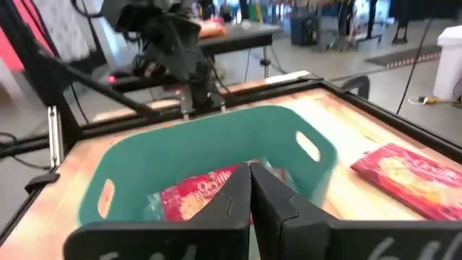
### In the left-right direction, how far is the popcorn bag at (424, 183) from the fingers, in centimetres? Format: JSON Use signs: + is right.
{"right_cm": 26.1}

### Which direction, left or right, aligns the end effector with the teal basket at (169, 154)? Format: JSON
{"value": "left"}

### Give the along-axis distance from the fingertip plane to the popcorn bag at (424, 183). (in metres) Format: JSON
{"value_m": 0.181}

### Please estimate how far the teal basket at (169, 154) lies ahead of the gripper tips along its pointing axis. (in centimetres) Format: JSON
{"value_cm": 21.5}

